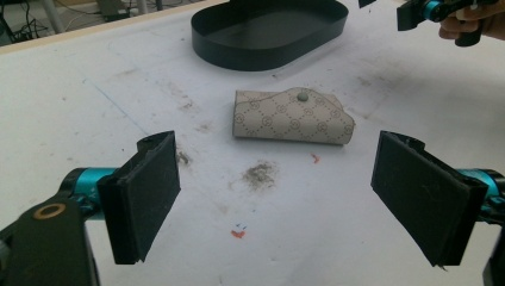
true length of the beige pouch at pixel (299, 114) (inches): 4.1
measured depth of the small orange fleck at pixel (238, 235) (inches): 6.8
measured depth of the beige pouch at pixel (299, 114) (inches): 9.0
